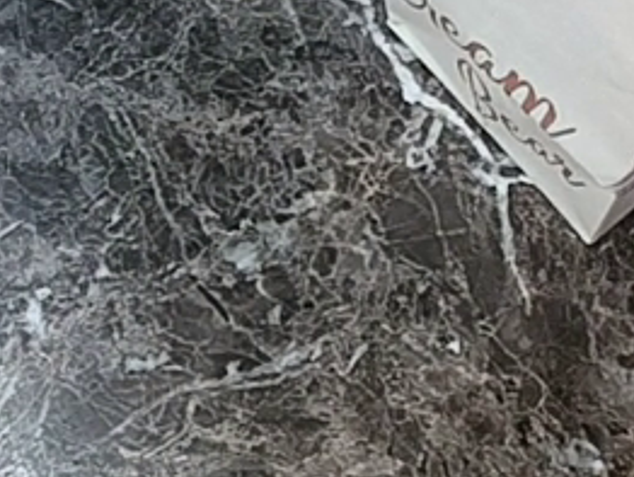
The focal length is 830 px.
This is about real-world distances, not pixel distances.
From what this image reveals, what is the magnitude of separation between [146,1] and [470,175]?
15.1cm

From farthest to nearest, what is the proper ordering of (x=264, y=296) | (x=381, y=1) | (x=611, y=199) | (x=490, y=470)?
(x=381, y=1) > (x=264, y=296) > (x=490, y=470) > (x=611, y=199)

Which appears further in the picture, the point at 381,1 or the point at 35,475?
the point at 381,1

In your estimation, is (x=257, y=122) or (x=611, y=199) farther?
(x=257, y=122)

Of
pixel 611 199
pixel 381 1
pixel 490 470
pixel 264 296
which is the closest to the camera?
pixel 611 199

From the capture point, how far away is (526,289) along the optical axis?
0.872 feet

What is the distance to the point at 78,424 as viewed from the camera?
27.3 cm

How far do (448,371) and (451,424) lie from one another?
0.056ft

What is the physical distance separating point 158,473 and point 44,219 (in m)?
0.10

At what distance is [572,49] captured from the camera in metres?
0.19

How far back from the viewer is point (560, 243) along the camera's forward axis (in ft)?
0.88

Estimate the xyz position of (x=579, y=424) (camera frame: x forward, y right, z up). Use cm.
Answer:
(24.9, 8.2, -5.9)

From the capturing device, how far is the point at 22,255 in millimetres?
297

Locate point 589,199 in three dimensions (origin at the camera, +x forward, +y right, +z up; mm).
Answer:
(242, 82, 10)

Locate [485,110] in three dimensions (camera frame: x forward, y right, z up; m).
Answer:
(0.267, 0.055, 0.041)

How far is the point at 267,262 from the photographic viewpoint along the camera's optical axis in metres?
0.28

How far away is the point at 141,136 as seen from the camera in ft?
1.00

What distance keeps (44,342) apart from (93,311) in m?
0.02

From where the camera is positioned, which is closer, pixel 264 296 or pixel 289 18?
pixel 264 296

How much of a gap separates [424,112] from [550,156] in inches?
2.30

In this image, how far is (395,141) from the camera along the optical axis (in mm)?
289

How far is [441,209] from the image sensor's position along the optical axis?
27.8 centimetres
